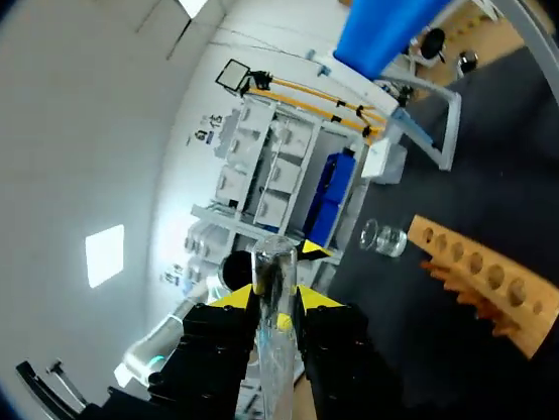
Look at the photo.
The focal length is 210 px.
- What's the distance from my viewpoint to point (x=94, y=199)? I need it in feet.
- 5 feet
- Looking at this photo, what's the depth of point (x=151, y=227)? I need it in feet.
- 8 feet
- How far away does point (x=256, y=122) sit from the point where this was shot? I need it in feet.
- 6 feet
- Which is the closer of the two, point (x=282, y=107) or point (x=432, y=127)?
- point (x=432, y=127)
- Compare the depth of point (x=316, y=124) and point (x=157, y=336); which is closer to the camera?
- point (x=157, y=336)
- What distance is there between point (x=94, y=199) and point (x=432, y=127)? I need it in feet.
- 8 feet
